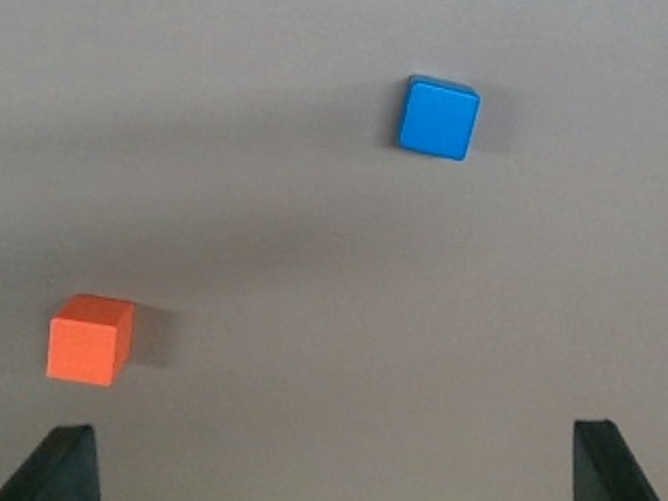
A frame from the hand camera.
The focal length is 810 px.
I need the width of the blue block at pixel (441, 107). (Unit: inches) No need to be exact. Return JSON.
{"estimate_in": 2}

